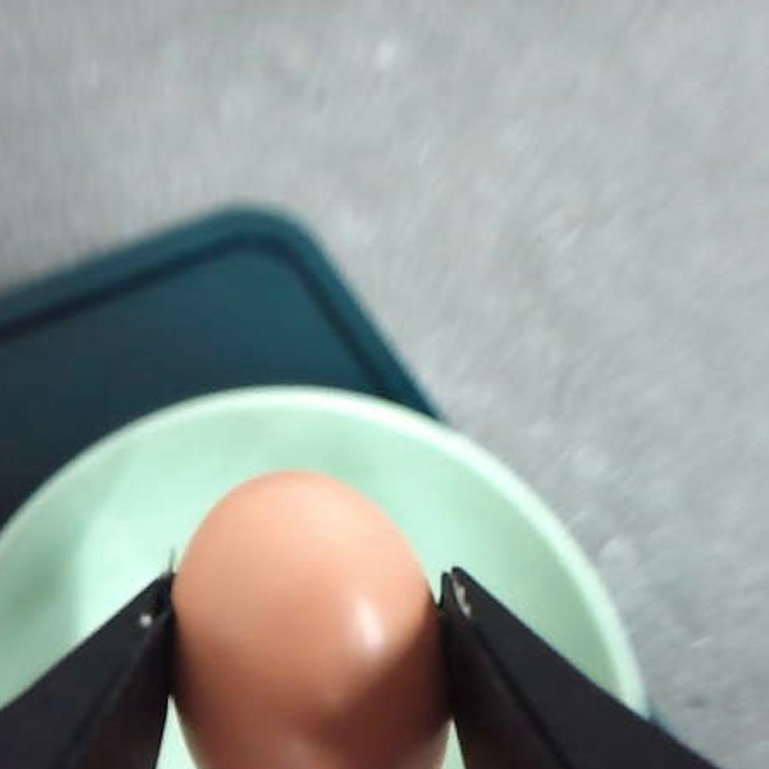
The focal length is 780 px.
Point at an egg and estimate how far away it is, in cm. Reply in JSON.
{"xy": [312, 677], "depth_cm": 10.2}
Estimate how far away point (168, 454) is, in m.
0.178
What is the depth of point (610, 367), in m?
0.272
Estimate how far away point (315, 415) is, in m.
0.182
